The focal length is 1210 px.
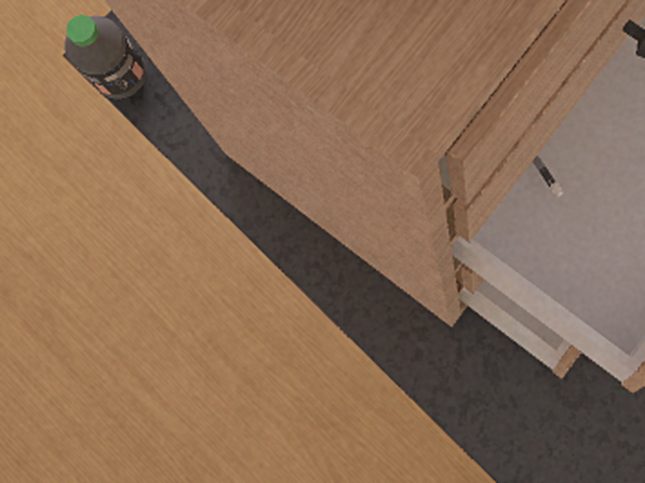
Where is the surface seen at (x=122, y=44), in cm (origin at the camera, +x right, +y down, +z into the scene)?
(-21.4, -21.1, 130.5)

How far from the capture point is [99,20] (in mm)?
1295

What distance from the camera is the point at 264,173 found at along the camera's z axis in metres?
1.250

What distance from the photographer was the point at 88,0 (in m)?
2.293

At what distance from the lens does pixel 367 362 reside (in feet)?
6.863

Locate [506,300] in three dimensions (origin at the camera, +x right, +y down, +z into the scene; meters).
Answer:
(0.193, 0.063, 1.274)

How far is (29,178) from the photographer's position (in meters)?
2.237

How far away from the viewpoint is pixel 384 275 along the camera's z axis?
4.306ft

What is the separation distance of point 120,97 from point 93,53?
0.365 feet

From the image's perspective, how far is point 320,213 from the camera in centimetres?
120.6

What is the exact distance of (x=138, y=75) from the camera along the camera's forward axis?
1.374 metres

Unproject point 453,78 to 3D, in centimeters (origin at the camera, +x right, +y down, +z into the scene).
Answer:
(7.3, -9.1, 67.0)

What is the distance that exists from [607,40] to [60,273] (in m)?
1.518

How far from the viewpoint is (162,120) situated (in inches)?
54.50
